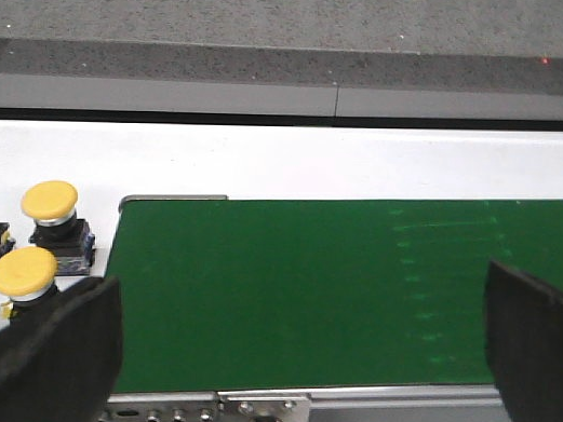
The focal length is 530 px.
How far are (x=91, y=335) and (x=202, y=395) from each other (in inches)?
8.63

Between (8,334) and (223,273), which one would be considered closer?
(8,334)

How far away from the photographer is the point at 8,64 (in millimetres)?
533

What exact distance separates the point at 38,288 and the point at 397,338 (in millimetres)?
223

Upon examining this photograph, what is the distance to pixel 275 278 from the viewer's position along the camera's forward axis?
13.83 inches

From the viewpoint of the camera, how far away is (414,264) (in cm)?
36.3

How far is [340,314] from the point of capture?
13.11 inches

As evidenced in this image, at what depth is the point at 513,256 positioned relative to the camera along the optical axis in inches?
14.57

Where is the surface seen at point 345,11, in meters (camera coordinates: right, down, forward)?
(0.071, -0.222, 0.578)

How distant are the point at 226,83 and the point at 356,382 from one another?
1.154ft

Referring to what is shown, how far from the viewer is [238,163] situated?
53.7 centimetres

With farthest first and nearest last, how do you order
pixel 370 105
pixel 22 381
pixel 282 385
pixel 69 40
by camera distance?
pixel 370 105, pixel 69 40, pixel 282 385, pixel 22 381

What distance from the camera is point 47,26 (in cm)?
52.6

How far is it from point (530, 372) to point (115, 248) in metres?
0.318

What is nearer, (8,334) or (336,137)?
(8,334)

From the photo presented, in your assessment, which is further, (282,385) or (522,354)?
(282,385)

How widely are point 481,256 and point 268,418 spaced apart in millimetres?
180

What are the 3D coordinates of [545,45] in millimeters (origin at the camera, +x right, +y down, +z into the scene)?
(274, -171, 537)

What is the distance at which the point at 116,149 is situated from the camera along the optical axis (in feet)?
1.794

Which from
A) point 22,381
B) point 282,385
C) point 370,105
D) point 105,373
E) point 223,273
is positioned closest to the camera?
point 22,381

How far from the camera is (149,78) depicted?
1.788 ft

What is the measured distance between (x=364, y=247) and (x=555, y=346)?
0.957 ft

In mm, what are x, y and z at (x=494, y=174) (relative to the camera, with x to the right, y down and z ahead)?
(218, -38, 537)
